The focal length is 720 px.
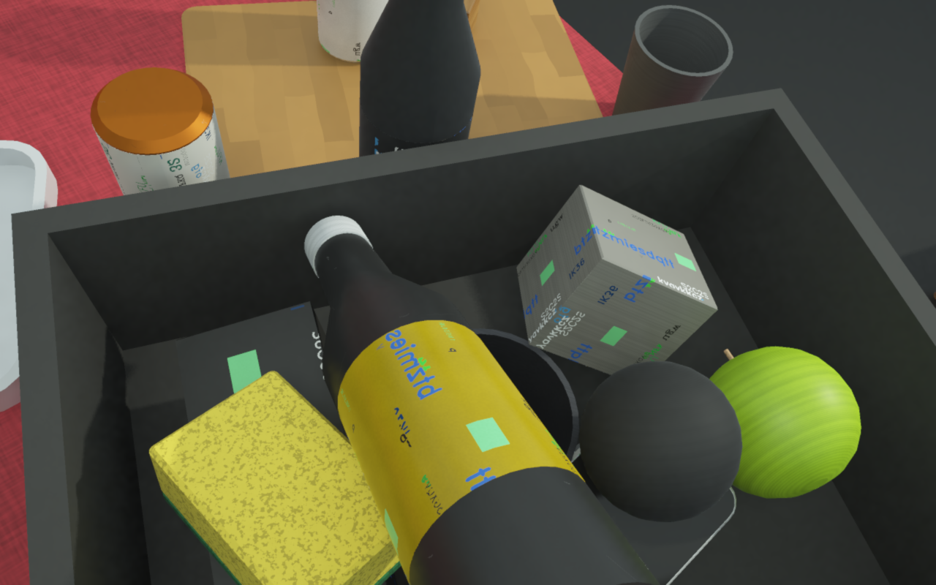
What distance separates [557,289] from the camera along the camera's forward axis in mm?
350

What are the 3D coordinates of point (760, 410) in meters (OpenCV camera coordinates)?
(0.129, 0.052, 0.320)

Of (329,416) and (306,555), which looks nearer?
(306,555)

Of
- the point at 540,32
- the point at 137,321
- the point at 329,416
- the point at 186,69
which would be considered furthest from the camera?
the point at 540,32

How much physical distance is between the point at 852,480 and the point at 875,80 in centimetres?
194.2

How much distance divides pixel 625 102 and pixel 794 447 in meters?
0.288

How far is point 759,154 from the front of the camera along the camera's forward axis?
42.7 centimetres

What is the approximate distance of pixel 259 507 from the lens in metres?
0.252

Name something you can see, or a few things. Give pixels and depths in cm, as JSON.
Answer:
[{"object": "cup", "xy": [676, 49], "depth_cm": 52.1}, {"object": "bottle", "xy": [452, 437], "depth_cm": 21.1}]

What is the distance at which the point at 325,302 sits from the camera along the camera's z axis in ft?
1.424

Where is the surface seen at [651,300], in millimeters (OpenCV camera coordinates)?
(87, 4, 341)

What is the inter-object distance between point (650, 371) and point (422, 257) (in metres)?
0.173

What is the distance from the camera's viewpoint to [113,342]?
0.389 meters

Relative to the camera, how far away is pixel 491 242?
0.436 metres

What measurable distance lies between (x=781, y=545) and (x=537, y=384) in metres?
0.172

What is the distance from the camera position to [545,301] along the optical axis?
0.356 m

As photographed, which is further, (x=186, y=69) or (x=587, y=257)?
(x=186, y=69)

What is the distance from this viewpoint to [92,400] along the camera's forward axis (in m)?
0.319
